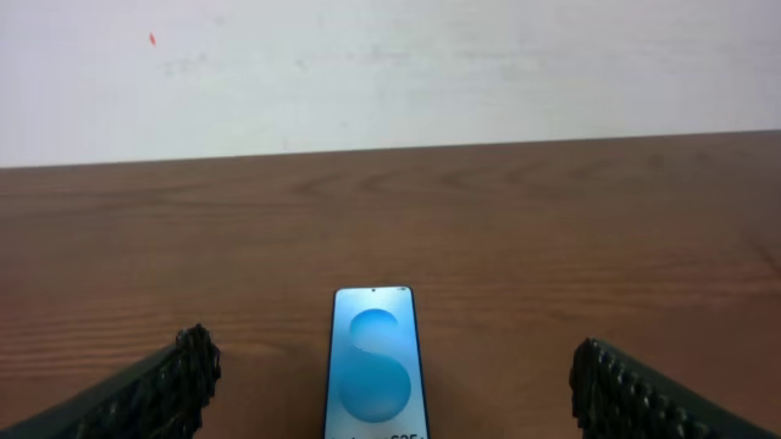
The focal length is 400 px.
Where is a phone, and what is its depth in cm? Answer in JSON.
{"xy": [375, 394], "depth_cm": 29.4}
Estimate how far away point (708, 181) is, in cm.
56.5
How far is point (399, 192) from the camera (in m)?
0.52
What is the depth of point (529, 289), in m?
0.39
